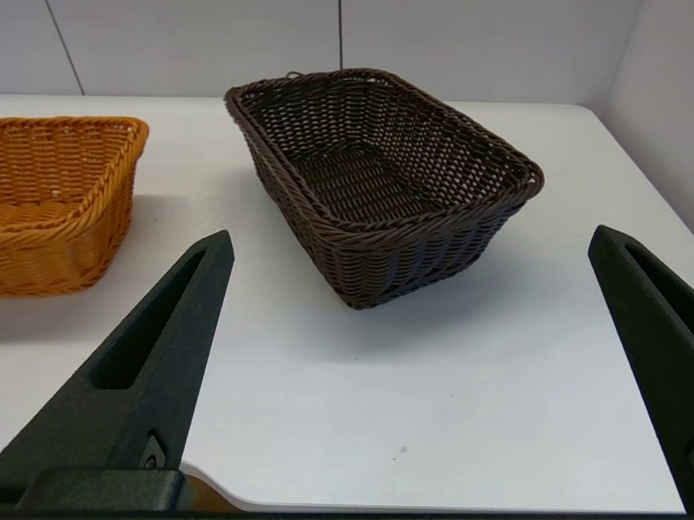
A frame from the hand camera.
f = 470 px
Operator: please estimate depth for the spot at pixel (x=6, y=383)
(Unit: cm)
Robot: 33.3
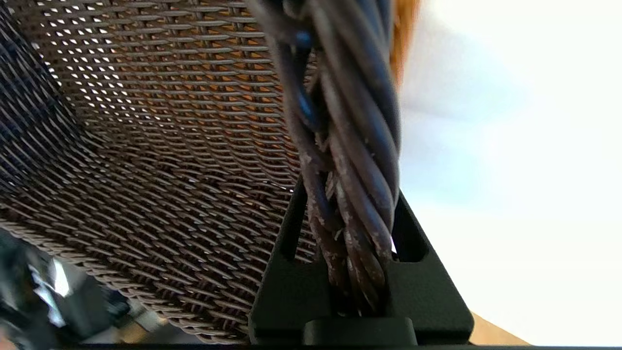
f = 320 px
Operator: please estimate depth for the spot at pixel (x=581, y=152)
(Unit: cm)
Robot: 25.7
